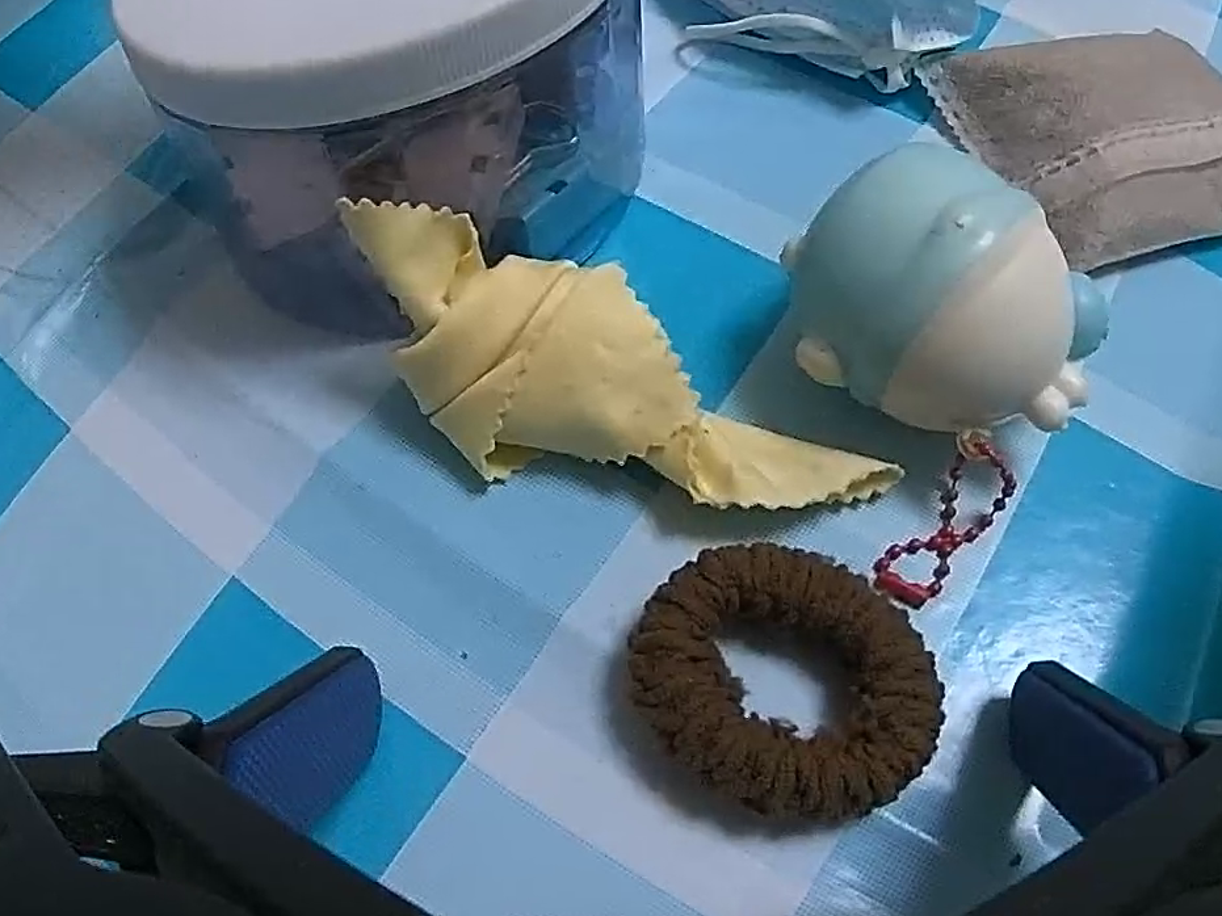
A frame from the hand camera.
Q: Looking at a transparency of this image from the side where it reads correctly, is the white-lidded jar to the right or left?
A: left
Q: Which side edge, right or left, could the white-lidded jar reach only after the longer sideways trip?
A: right
